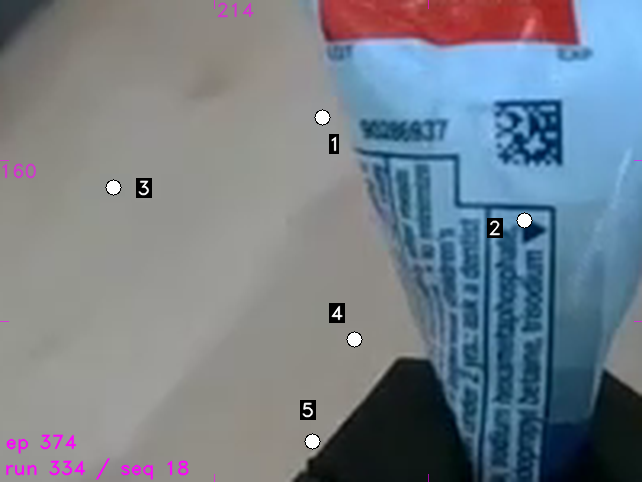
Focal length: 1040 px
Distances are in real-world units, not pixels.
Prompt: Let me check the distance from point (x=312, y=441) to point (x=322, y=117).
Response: About 9.5 cm

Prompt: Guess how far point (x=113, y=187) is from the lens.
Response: About 31.7 cm

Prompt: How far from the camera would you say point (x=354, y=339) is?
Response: About 29.4 cm

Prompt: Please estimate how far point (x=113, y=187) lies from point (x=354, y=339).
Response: About 8.7 cm

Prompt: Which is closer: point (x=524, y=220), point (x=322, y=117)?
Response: Point (x=524, y=220)

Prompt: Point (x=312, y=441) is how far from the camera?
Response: About 28.9 cm

